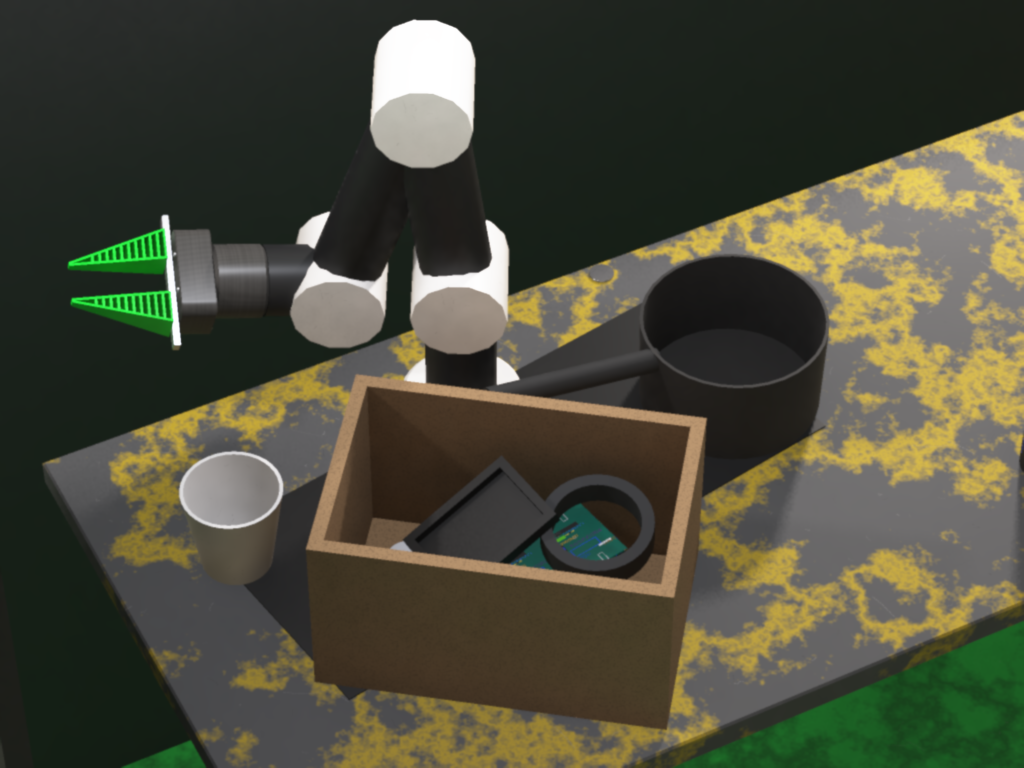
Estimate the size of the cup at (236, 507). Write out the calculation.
Physical span: about 11.3 cm
Endpoints: (218, 453), (260, 577)
Apparent span = sqrt((260 - 218)^2 + (577 - 453)^2) = 131 px
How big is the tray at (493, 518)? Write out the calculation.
Physical span: about 9.1 cm
Endpoints: (449, 556), (531, 487)
Apparent span = sqrt((531 - 449)^2 + (556 - 487)^2) = 107 px
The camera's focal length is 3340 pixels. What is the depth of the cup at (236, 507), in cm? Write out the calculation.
Distance = focal length * physical span / apparent span = 3340 * 11.3 / 131 = 288.1 cm
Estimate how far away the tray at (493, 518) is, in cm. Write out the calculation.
Distance = focal length * physical span / apparent span = 3340 * 9.1 / 107 = 284.1 cm
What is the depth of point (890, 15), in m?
3.575
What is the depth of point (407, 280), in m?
3.491
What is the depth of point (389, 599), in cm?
272.9
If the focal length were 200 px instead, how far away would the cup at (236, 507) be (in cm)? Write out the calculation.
Distance = focal length * physical span / apparent span = 200 * 11.3 / 131 = 17.3 cm
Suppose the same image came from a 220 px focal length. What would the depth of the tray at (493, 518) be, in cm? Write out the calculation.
Distance = focal length * physical span / apparent span = 220 * 9.1 / 107 = 18.7 cm
